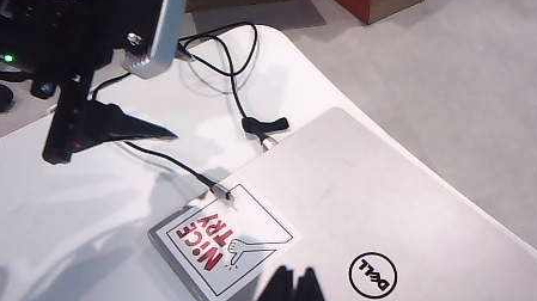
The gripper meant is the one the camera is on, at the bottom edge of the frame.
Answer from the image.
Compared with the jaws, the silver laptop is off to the right.
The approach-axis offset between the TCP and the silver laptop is 0.229m.
